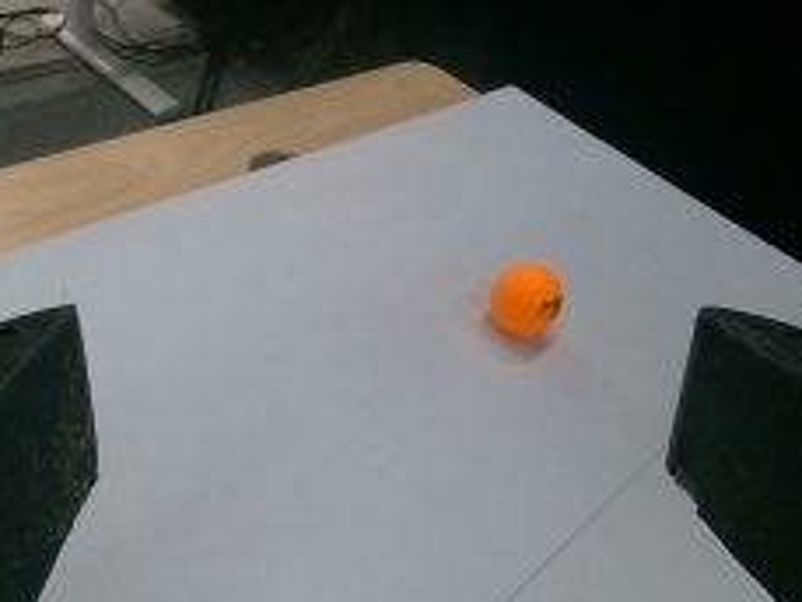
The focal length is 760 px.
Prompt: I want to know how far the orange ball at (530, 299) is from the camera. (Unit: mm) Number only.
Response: 409

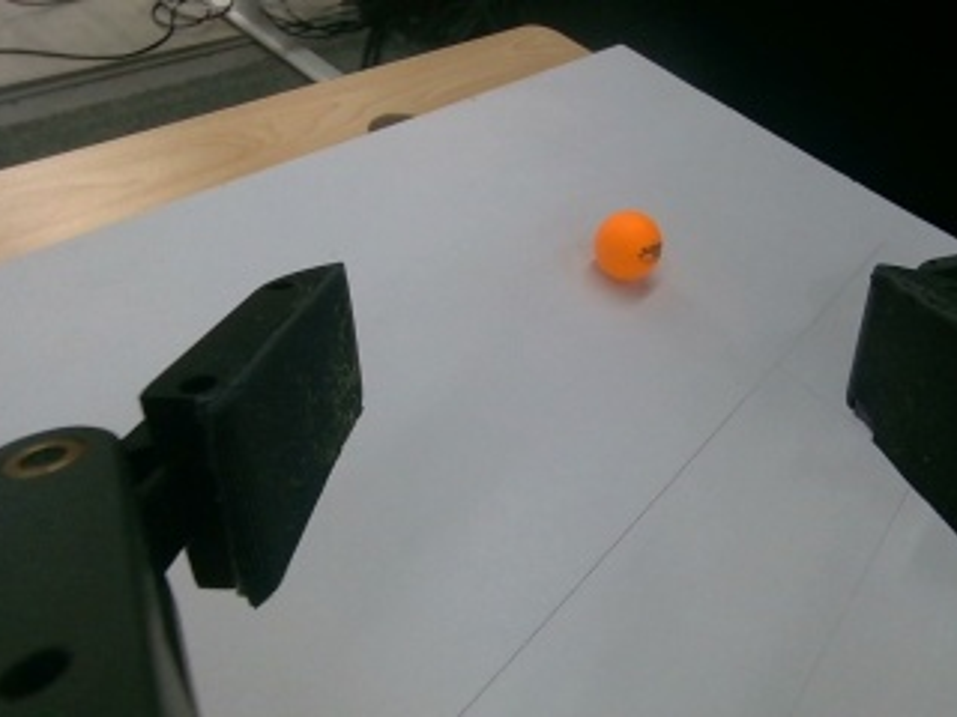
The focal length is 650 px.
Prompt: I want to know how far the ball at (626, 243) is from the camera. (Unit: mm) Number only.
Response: 366

